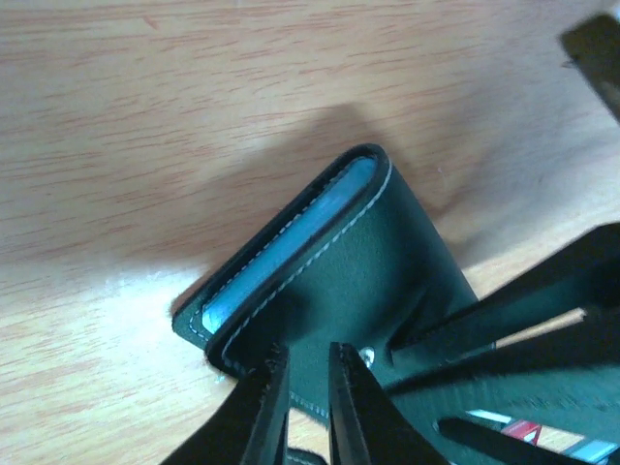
The spot at <120, 273> is less than 20 centimeters from camera, true?
yes
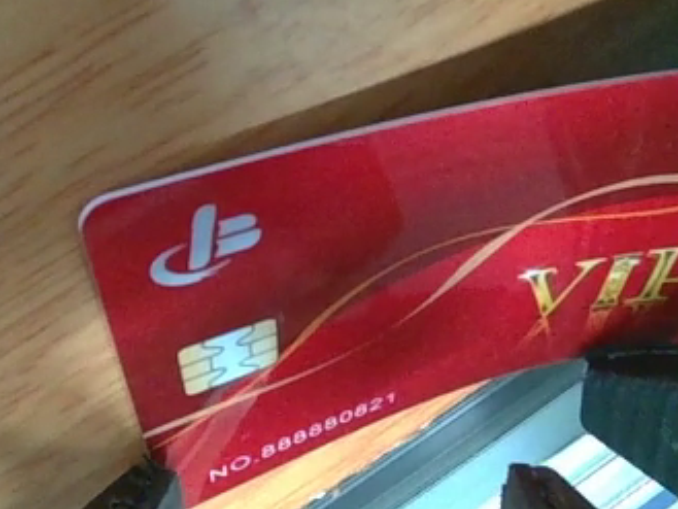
The spot at <19, 299> is less than 20 centimeters from camera, true?
yes
